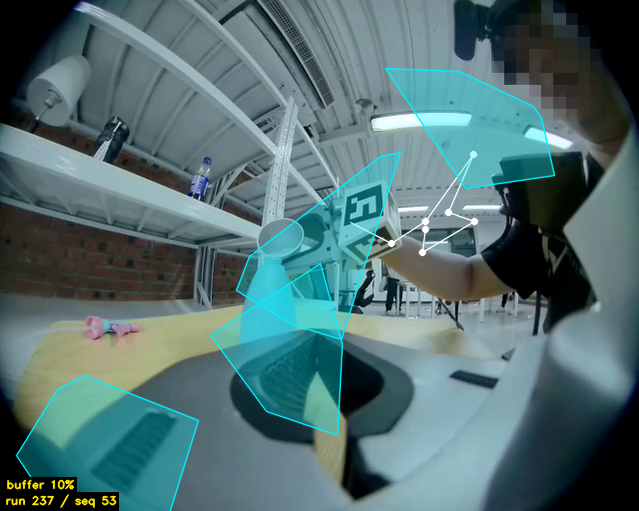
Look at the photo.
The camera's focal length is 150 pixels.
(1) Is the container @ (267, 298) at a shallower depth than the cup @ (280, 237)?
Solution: Yes
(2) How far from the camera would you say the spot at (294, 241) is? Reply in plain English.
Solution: From the viewpoint of this photo, the spot at (294, 241) is 263 mm away.
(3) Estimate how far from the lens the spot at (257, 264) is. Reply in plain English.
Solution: The scene depth at the spot at (257, 264) is 1352 mm.
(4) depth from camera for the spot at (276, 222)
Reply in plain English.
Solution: The scene depth at the spot at (276, 222) is 251 mm.
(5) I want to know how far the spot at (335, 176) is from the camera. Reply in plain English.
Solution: The z-distance from the camera to the spot at (335, 176) is 2887 mm.
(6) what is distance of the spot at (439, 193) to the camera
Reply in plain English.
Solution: The estimated depth of the spot at (439, 193) from the camera is 2806 mm.
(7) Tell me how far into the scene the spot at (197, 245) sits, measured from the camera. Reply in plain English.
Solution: The spot at (197, 245) is at a depth of 761 mm.
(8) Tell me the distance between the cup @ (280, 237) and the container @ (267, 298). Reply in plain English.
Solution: A string stretched from the cup @ (280, 237) to the container @ (267, 298) would measure 124 mm.
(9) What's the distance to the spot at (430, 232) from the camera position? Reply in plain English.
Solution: The estimated depth of the spot at (430, 232) from the camera is 4627 mm.
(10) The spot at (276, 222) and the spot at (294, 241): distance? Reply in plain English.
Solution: Measured in 3D, the distance from the spot at (276, 222) to the spot at (294, 241) is 46 mm.
